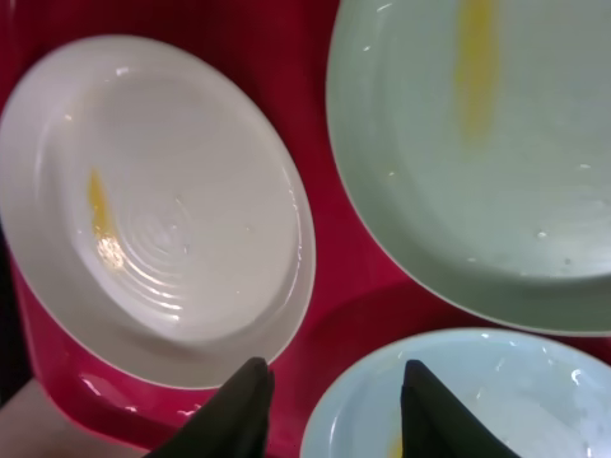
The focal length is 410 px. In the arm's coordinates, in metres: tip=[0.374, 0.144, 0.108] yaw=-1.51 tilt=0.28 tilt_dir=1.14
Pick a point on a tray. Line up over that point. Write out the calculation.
Tray: at (261, 38)
Going straight down, the gripper lands at: (385, 245)
Offset right in the picture ≈ -0.064 m
Offset up in the picture ≈ 0.089 m
Picture right, in the arm's axes = (cos(yaw), sin(yaw)) = (cos(-1.51), sin(-1.51)) = (0.061, -0.998)
Picture up, in the arm's axes = (-sin(yaw), cos(yaw)) = (0.998, 0.061)
Move = offset right × picture right + offset up × picture up = -0.064 × (0.061, -0.998) + 0.089 × (0.998, 0.061) = (0.085, 0.069) m
New position = tip + move = (0.374, 0.144) + (0.085, 0.069) = (0.459, 0.213) m
Length of the move = √(0.085² + 0.069²) = 0.109 m
Lined up already (within 0.02 m)? 0.109 ≥ 0.02, so no
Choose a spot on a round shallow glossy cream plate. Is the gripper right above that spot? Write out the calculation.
Round shallow glossy cream plate: at (153, 201)
Going straight down, the gripper lands at: (385, 245)
Offset right in the picture ≈ -0.134 m
Offset up in the picture ≈ 0.006 m
Picture right, in the arm's axes = (cos(yaw), sin(yaw)) = (cos(-1.51), sin(-1.51)) = (0.061, -0.998)
Picture up, in the arm's axes = (-sin(yaw), cos(yaw)) = (0.998, 0.061)
Move = offset right × picture right + offset up × picture up = -0.134 × (0.061, -0.998) + 0.006 × (0.998, 0.061) = (-0.002, 0.134) m
New position = tip + move = (0.374, 0.144) + (-0.002, 0.134) = (0.372, 0.278) m
Length of the move = √((-0.002)² + 0.134²) = 0.134 m
Lined up (within 0.02 m)? 0.134 ≥ 0.02, so no
